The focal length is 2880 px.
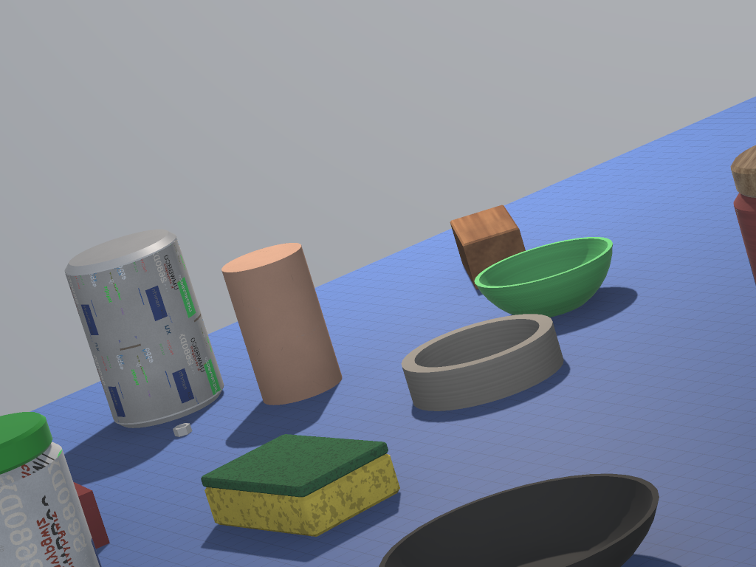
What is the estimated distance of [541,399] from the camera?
1623mm

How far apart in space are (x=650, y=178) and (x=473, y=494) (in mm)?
637

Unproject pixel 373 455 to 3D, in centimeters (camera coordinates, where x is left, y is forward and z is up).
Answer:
(0.2, 152.0, -9.1)

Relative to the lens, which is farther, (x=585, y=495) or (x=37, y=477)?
(x=37, y=477)

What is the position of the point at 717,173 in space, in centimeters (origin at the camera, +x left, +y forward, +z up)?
(-24.0, 203.5, 7.8)

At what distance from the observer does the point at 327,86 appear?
4.263m

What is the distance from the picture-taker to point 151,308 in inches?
70.84

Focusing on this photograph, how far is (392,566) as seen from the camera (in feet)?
4.382

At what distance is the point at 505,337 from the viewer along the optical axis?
172.1cm

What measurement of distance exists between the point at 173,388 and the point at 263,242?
8.389 feet

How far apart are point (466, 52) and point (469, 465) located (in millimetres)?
2687

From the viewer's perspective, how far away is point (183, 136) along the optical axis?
434.6 cm

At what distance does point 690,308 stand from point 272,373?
0.856 feet

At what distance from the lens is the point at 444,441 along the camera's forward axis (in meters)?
1.599

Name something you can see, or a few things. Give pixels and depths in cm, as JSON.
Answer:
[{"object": "bowl", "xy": [548, 277], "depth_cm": 176.0}, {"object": "can", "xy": [145, 328], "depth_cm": 180.0}]

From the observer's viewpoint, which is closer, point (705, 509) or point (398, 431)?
point (705, 509)

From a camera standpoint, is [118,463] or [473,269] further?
[473,269]

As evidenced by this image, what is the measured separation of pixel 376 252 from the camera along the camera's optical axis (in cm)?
432.2
